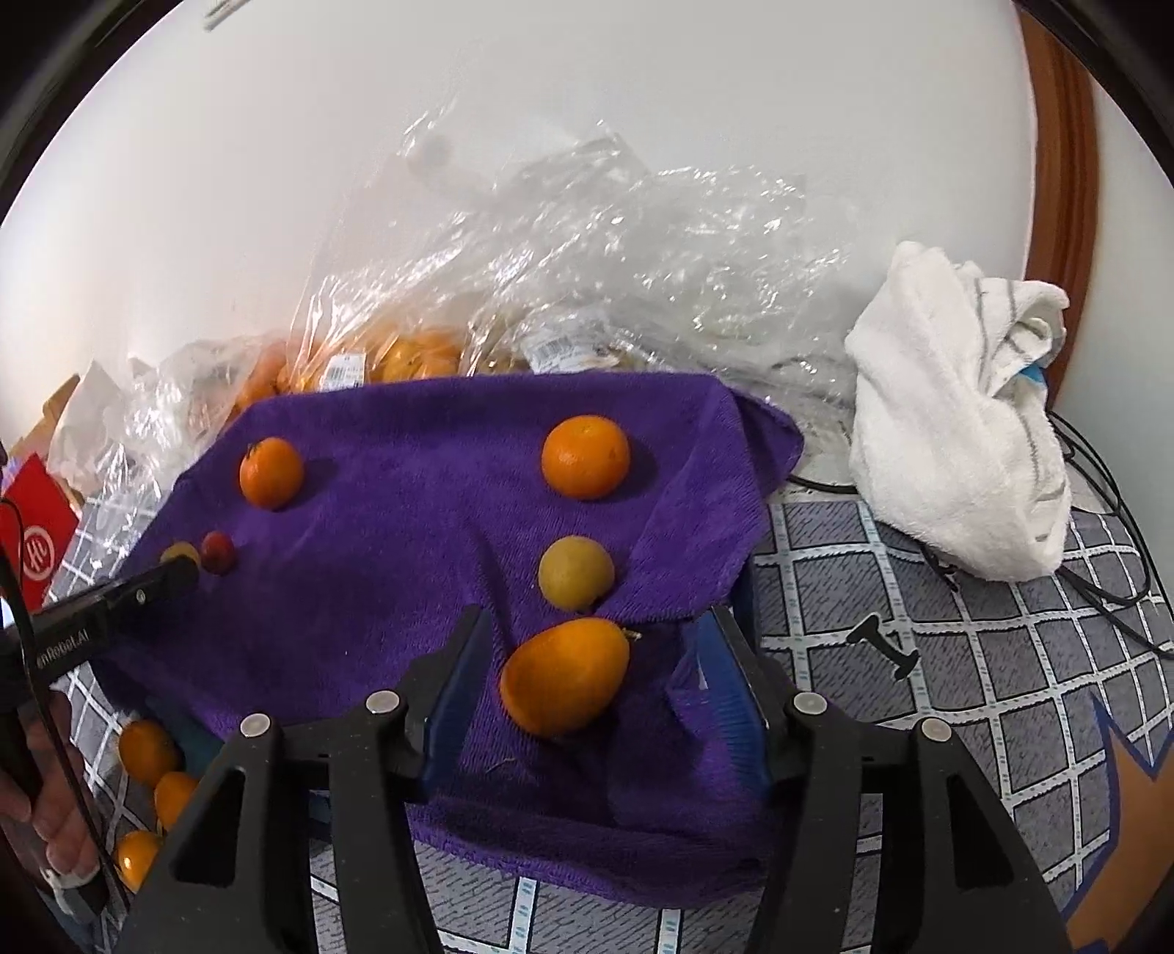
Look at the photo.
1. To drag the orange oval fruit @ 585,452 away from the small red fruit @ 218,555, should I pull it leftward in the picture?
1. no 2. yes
1. no
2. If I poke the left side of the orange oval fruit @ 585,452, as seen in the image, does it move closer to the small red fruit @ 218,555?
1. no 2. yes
1. no
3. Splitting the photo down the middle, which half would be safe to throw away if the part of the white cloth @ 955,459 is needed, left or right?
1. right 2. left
2. left
